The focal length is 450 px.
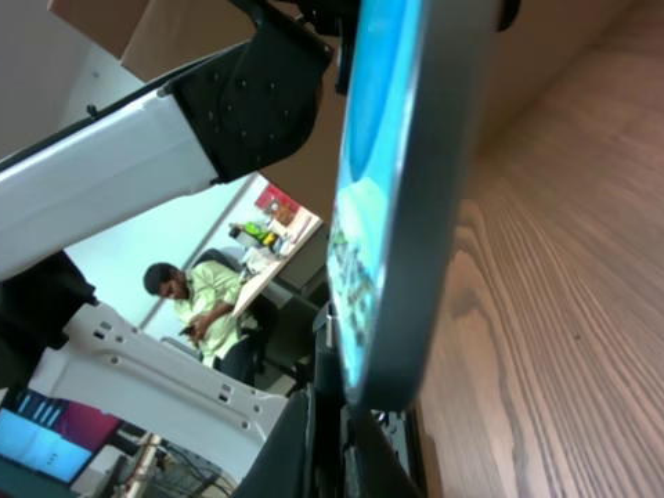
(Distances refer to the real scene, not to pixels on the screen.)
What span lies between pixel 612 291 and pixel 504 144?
15.64 inches

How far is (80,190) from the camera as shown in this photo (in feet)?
0.817

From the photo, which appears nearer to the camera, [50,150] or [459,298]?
[50,150]

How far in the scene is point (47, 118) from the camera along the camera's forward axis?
2211mm

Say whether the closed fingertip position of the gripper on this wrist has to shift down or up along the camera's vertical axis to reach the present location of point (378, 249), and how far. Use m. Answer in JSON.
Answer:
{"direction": "up", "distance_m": 0.034}

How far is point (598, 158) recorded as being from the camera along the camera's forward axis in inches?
20.50

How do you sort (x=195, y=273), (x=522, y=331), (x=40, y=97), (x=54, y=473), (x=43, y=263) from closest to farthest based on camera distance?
(x=43, y=263), (x=522, y=331), (x=54, y=473), (x=40, y=97), (x=195, y=273)

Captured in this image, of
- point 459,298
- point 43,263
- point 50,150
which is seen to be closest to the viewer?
point 50,150

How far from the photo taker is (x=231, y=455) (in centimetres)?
35.1

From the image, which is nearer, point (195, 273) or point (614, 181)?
point (614, 181)

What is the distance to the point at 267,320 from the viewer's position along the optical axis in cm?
239.7

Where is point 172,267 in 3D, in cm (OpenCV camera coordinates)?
(-94.1, 11.0, 264.3)

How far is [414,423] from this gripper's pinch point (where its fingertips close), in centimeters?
45.2

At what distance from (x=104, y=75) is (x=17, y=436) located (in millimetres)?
1604

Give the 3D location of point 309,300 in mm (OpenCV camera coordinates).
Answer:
(-124, 286, 2477)

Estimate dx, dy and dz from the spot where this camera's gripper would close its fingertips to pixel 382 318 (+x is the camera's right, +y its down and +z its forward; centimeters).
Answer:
(0.6, -2.7, -4.8)

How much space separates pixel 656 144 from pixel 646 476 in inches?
12.99

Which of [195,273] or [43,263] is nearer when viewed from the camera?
[43,263]

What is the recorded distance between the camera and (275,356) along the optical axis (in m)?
2.362

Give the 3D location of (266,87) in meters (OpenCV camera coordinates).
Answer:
(-0.031, -0.077, 0.214)

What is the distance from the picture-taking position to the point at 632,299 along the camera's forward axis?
378 mm

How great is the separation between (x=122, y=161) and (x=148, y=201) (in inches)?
1.01

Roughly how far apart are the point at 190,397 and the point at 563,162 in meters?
0.517

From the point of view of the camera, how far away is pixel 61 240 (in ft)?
0.874

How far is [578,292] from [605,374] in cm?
9.3

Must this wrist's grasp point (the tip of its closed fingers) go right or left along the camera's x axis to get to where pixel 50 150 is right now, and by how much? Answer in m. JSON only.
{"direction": "left", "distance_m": 0.153}

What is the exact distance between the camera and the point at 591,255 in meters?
0.445
